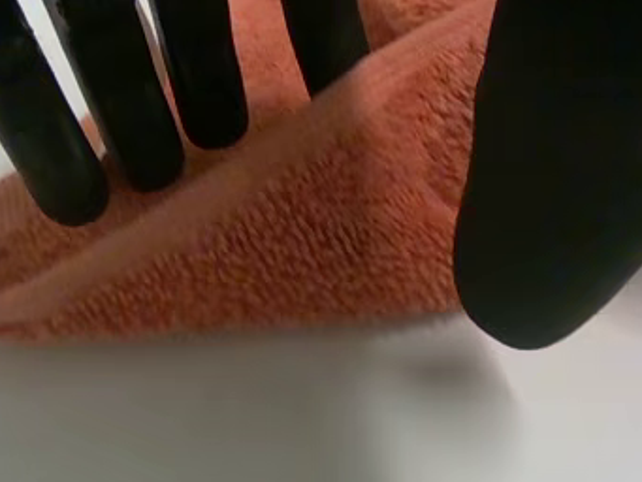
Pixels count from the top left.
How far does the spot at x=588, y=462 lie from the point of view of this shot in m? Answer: approximately 0.157 metres
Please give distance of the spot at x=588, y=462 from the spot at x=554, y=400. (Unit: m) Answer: approximately 0.015 metres
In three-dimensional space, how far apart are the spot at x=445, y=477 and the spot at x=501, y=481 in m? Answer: approximately 0.012 metres
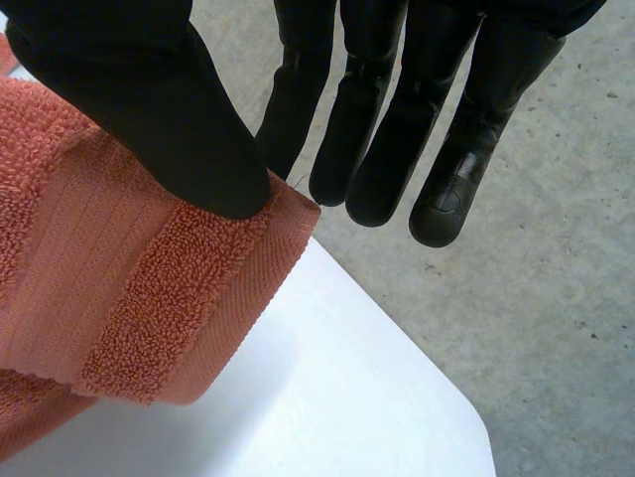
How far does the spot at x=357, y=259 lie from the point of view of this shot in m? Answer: approximately 0.660 metres
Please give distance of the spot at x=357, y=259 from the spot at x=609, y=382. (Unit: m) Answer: approximately 0.414 metres
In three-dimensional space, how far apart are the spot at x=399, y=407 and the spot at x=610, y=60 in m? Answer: approximately 0.527 metres
